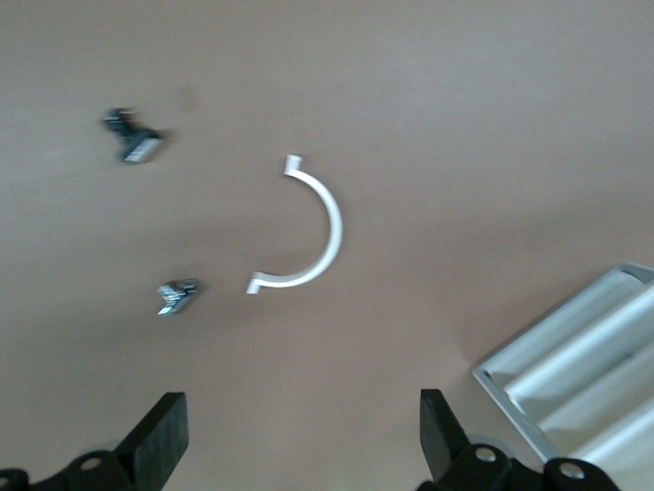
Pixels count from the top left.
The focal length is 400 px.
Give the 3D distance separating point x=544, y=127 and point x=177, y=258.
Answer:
530 mm.
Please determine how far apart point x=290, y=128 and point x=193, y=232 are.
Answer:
190 mm.
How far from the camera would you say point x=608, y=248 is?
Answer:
585 mm.
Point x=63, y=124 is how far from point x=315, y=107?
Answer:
313 mm.
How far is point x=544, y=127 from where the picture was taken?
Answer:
535 mm.
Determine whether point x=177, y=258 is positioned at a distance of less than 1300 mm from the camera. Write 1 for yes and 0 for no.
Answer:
1
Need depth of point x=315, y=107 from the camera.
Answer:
506 mm.
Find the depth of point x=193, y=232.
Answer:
532 mm.
